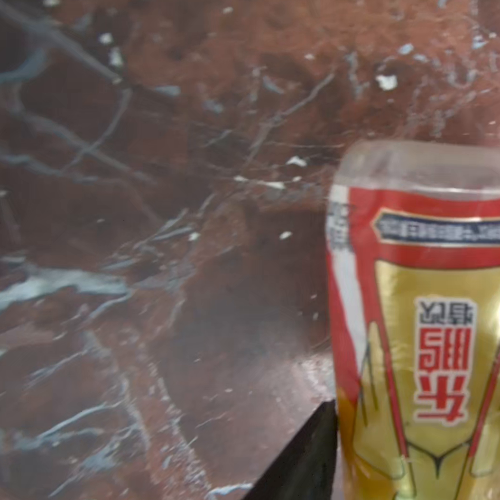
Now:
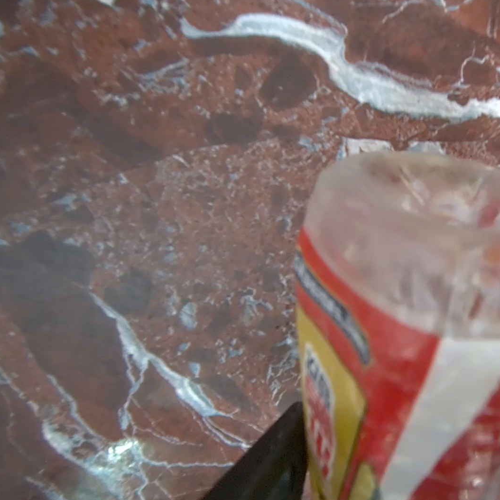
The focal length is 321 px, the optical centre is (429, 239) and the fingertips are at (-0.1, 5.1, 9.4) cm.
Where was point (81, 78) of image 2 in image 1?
out of view
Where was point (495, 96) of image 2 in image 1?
[14, 282]
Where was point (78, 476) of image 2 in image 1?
out of view
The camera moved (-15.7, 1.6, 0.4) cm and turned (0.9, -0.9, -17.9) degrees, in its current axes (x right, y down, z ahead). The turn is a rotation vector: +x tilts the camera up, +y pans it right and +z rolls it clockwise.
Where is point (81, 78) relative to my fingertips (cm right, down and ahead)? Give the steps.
In image 1: out of view, so can't triangulate
Depth by eye ≈ 9.3 cm
Right of the camera ≈ -10.2 cm
Down from the camera ≈ -4.4 cm
From the fingertips = (right, down, depth) - fingertips = (-10.2, -4.4, 9.3) - (-0.1, 5.1, 9.4) = (-10.1, -9.5, -0.1) cm
Would closing now pinch that exact spot? no
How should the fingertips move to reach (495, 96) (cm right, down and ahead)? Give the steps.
In image 1: (14, 282)
Lens distortion: small
Corrected for the turn = (14, 282) rotated by (-0.9, 0.9, 17.9) degrees = (33, 160)
Shift in x = 33 - 495 = -462 px
Pixels from centre = 33 - 429 = -396 px
Depth = (focal length * move right - pixels from centre * move ahead) / shift = (321 * (-15.7) - (-396) * 0.4) / (-462) = (-5039.7 - (-158.4)) / (-462) = -4881.3 / (-462) = 10.6 cm
Right of the camera ≈ 2.2 cm
Down from the camera ≈ -4.4 cm
From the fingertips = (right, down, depth) - fingertips = (2.2, -4.4, 10.6) - (-0.1, 5.1, 9.4) = (2.3, -9.5, 1.2) cm
Would closing now pinch that exact spot? no
